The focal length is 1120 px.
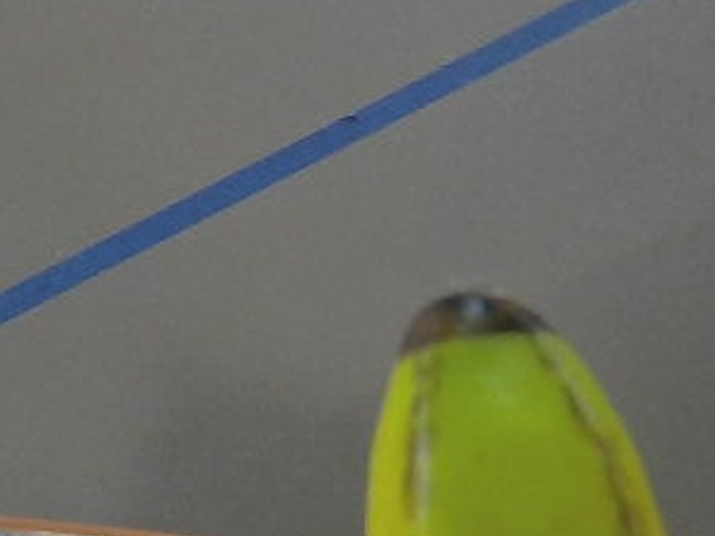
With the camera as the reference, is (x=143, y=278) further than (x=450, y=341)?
Yes

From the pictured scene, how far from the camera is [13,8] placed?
40.0 cm

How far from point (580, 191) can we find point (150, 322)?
0.436 ft

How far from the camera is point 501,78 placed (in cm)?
35.7

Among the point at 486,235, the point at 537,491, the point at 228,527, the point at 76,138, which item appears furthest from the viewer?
the point at 76,138

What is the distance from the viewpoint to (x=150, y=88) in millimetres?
375

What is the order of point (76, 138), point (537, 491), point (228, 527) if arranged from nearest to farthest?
point (537, 491)
point (228, 527)
point (76, 138)

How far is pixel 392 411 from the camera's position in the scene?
0.165 metres

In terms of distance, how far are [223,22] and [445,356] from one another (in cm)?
24.7

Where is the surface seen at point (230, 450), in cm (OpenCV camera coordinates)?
(-3.5, 5.1, 31.3)

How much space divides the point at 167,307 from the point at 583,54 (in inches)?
5.97

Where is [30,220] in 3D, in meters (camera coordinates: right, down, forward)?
(-0.100, -0.014, 0.358)

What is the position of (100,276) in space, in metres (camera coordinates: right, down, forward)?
(-0.076, 0.003, 0.345)

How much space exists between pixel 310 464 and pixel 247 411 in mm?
25

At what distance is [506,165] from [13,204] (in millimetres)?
153

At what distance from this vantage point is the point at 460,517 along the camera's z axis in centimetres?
14.9

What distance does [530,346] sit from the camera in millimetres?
166

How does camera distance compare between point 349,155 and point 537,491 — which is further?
point 349,155

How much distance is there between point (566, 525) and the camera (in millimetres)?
146

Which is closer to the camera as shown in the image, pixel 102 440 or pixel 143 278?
pixel 102 440

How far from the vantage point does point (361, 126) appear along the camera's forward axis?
357mm

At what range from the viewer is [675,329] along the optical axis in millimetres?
309
